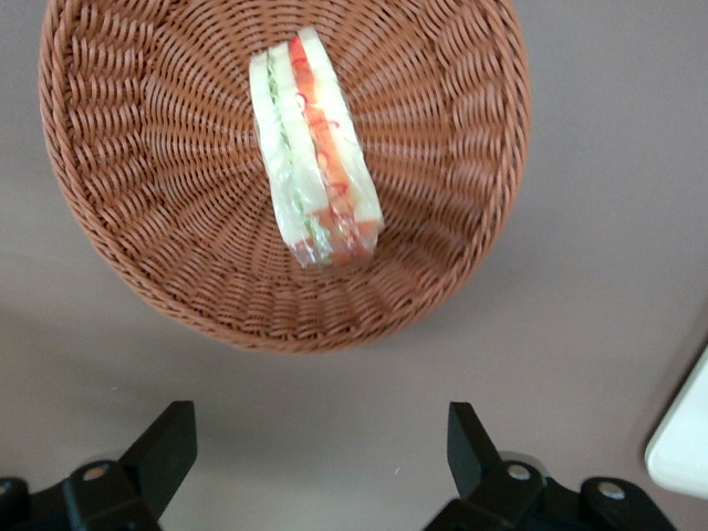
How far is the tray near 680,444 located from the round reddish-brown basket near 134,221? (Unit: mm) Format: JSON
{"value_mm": 485}
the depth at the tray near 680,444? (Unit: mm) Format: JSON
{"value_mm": 376}
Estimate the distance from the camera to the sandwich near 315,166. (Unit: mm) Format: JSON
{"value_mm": 210}
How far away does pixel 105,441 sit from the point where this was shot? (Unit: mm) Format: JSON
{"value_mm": 415}
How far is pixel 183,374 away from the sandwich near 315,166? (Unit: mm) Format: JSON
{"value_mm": 264}
